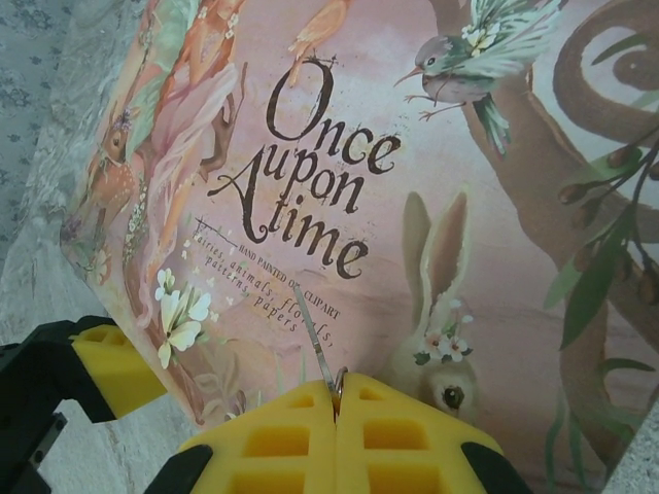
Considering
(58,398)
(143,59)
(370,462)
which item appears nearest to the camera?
(370,462)

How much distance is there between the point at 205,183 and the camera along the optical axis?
0.148 metres

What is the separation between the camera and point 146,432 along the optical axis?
285mm

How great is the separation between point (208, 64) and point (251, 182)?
0.063 m

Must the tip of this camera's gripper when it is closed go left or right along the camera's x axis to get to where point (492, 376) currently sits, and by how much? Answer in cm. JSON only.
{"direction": "right", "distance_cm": 3.1}

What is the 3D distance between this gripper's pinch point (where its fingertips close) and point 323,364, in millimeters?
11

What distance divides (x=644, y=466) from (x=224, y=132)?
179mm

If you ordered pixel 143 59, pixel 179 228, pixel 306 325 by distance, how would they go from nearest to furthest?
pixel 306 325
pixel 179 228
pixel 143 59

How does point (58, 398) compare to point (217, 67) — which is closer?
point (217, 67)

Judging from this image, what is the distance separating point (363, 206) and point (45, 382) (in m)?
0.213

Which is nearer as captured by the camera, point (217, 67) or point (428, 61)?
point (428, 61)

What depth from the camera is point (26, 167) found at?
58.6 centimetres

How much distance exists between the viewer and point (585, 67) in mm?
79

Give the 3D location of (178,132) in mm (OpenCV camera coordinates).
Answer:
(-63, -47, 164)

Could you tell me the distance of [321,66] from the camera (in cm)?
12.2

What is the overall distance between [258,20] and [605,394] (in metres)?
0.151

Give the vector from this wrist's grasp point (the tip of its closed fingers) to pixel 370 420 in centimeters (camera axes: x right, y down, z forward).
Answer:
(0.6, -0.4, -2.2)

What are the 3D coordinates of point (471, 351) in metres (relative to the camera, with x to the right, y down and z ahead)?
(0.029, 0.022, 0.083)

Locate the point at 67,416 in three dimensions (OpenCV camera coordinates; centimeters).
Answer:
(-23.7, 15.2, 35.8)

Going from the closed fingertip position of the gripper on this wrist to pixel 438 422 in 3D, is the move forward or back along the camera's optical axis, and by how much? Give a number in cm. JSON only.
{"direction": "back", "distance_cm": 2.3}

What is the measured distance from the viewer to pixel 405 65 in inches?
4.10

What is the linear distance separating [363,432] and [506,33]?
0.293 feet

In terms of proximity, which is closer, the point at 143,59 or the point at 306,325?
the point at 306,325

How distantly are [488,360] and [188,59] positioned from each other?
16.3 centimetres

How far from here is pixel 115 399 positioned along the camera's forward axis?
227 millimetres

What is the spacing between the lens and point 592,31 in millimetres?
79

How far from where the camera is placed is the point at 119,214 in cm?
18.3
